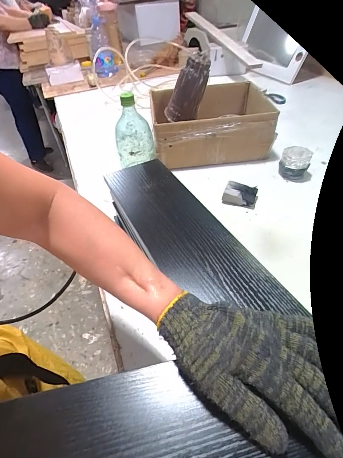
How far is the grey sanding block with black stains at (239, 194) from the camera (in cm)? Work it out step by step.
Edge pixels: (223, 191), (256, 200)
Physical size ~ 7.6 cm
Size in the image = sqrt((256 - 223)**2 + (200 - 191)**2) = 34 px
Focal length ~ 260 px
Depth = focal length * physical size / size in the image = 260 * 7.6 / 34 = 58.1 cm
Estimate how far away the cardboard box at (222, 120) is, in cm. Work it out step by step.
Edge pixels: (152, 127), (279, 114)
Physical size ~ 37.1 cm
Size in the image = sqrt((279 - 152)**2 + (127 - 114)**2) = 128 px
Depth = focal length * physical size / size in the image = 260 * 37.1 / 128 = 75.4 cm
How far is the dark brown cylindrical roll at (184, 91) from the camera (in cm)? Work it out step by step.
Edge pixels: (199, 51), (176, 122)
Physical size ~ 18.3 cm
Size in the image = sqrt((199 - 176)**2 + (122 - 51)**2) = 75 px
Depth = focal length * physical size / size in the image = 260 * 18.3 / 75 = 63.4 cm
